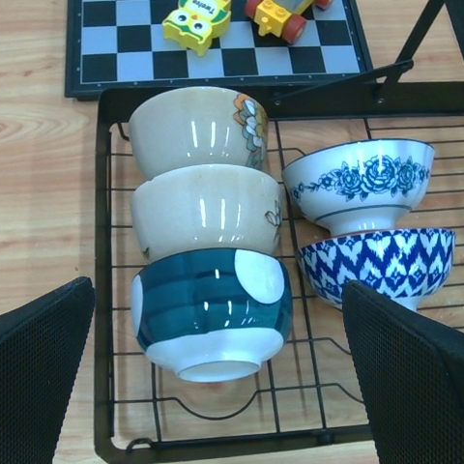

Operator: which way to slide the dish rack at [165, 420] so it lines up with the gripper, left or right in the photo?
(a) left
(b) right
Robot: b
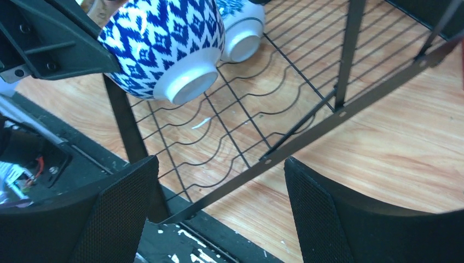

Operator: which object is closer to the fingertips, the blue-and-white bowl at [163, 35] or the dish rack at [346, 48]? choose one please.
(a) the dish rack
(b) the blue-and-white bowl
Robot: b
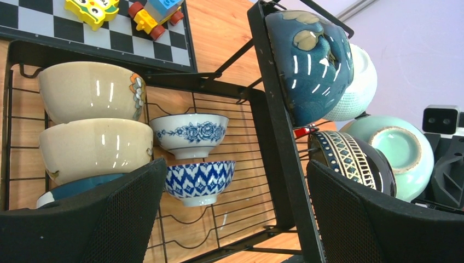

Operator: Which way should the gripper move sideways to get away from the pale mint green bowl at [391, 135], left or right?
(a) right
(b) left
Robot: b
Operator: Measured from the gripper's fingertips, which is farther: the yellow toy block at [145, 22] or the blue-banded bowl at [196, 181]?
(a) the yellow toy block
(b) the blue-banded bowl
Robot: a
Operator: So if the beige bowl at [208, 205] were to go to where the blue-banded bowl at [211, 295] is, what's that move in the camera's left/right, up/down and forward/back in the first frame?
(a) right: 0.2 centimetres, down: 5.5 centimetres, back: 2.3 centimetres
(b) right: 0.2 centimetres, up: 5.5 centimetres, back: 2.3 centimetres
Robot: a
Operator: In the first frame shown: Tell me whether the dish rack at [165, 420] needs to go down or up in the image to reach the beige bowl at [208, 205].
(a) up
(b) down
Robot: a
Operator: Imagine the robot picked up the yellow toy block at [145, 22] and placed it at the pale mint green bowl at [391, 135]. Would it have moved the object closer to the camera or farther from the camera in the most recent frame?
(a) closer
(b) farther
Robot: a
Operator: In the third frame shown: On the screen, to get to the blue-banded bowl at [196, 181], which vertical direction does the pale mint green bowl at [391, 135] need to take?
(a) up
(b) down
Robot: b
